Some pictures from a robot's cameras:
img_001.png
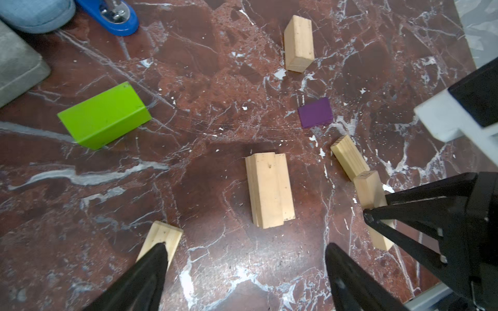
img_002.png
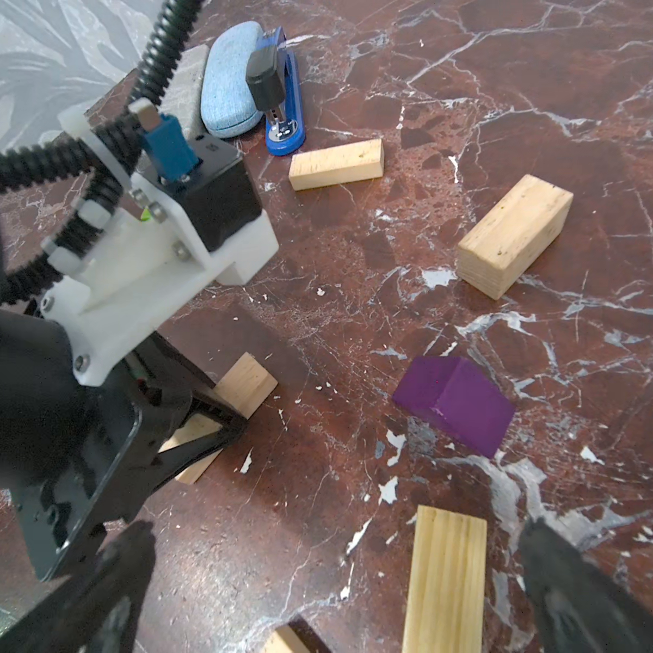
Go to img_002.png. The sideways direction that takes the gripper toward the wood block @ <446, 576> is right.
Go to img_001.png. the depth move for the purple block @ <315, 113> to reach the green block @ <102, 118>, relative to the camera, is closer
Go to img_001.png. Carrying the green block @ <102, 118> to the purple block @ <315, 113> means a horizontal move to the right in the frame.
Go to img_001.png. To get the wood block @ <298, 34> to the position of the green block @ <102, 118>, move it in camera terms 0.198 m to the left, 0.124 m down and 0.084 m back.
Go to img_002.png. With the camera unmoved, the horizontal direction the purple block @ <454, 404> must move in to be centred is left.
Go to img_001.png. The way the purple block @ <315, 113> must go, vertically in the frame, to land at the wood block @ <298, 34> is up.
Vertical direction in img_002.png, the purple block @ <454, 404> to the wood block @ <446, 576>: down.
